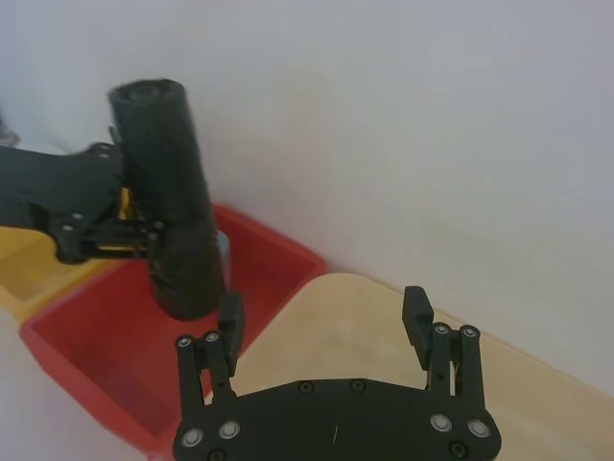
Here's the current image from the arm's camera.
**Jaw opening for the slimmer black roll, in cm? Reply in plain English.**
The breadth of the slimmer black roll is about 4.0 centimetres.

